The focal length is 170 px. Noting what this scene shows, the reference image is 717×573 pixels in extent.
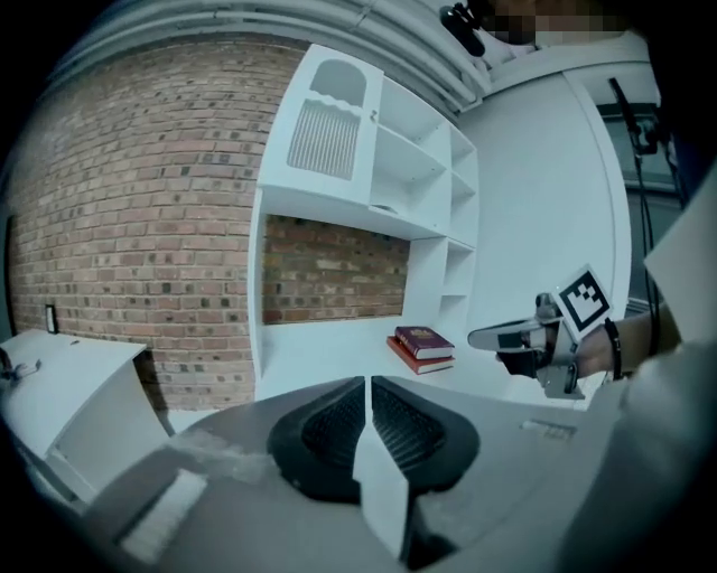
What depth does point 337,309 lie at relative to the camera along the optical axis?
79.9 cm

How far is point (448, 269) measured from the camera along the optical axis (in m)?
0.92

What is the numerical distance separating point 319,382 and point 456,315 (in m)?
0.80

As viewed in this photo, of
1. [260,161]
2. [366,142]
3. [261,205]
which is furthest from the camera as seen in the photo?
[260,161]

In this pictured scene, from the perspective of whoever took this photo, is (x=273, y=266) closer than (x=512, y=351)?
No

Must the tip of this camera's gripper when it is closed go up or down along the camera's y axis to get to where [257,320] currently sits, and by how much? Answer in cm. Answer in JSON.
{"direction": "down", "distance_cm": 3.3}

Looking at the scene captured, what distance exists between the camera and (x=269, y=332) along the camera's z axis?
597 mm

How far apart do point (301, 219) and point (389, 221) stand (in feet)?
1.19

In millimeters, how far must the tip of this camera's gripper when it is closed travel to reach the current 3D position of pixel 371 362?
496

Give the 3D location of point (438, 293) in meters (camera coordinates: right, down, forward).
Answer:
(0.330, 0.019, 0.699)

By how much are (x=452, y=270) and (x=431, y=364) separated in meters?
0.60

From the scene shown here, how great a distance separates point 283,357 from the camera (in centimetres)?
52.6

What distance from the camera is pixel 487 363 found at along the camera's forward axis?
561 mm

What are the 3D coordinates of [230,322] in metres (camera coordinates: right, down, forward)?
(-0.536, 0.135, 0.575)

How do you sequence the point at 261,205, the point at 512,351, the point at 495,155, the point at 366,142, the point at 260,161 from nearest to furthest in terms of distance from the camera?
the point at 512,351 < the point at 261,205 < the point at 366,142 < the point at 260,161 < the point at 495,155

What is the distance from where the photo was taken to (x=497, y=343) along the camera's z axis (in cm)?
18.5

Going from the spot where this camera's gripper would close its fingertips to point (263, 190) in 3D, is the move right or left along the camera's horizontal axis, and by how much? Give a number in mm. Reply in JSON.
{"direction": "left", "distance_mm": 247}

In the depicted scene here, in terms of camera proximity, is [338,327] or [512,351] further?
[338,327]

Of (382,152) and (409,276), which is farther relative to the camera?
(409,276)

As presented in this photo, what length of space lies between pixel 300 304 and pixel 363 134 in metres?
0.67

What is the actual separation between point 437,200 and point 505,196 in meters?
0.54

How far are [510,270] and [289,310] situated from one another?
115.2 cm

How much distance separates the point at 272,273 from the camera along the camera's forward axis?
2.087 feet

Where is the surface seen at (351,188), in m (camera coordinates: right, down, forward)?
(-0.031, -0.274, 0.416)

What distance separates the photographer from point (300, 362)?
517mm

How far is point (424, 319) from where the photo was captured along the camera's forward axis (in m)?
0.77

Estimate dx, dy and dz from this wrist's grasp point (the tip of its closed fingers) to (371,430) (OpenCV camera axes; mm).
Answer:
(10, 238, 179)
